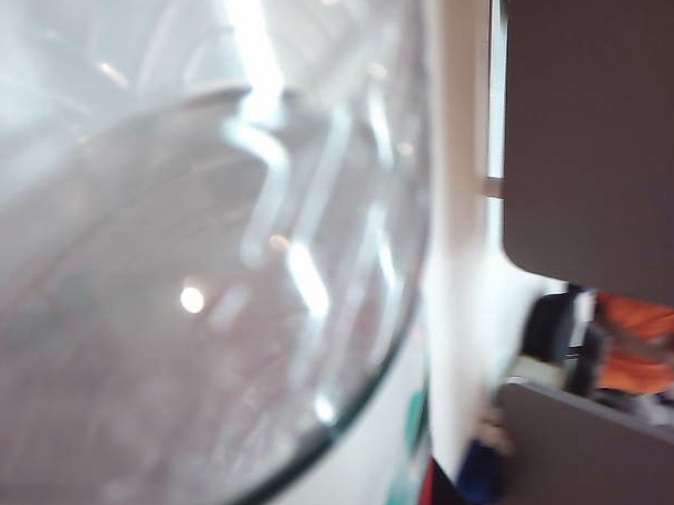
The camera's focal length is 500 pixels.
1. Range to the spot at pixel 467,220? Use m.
0.566
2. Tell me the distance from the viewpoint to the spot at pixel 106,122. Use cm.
21.2
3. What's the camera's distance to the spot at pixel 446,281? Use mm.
556
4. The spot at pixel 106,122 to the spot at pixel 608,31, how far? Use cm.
40.8
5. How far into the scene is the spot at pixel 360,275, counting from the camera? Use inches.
16.0
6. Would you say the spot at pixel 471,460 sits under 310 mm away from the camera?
No.
